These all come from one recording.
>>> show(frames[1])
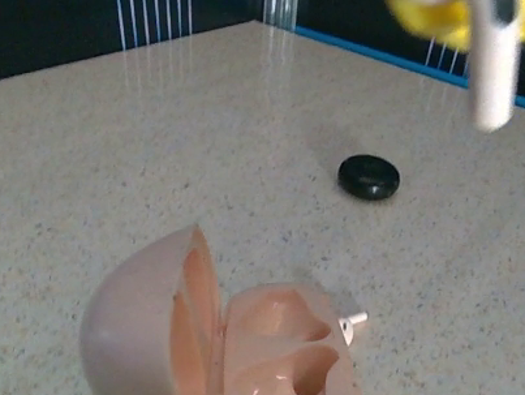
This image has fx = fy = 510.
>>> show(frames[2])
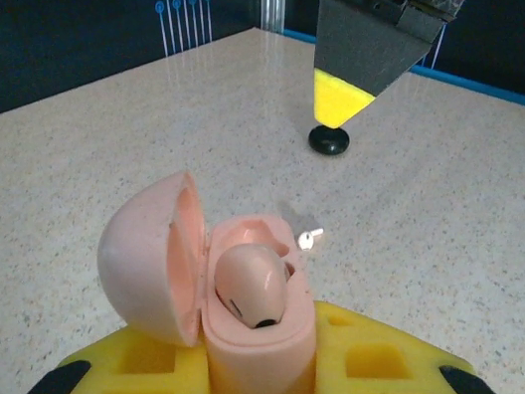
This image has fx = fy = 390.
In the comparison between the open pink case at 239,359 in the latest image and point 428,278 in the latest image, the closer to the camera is the open pink case at 239,359 in the latest image.
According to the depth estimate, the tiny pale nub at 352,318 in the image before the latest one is 0.281 m from the camera.
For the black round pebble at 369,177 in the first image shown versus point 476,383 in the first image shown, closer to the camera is point 476,383 in the first image shown.
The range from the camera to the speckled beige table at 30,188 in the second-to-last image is 0.383 m.
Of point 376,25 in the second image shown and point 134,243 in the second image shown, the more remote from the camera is point 376,25 in the second image shown.
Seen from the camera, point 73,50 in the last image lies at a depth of 0.570 m.
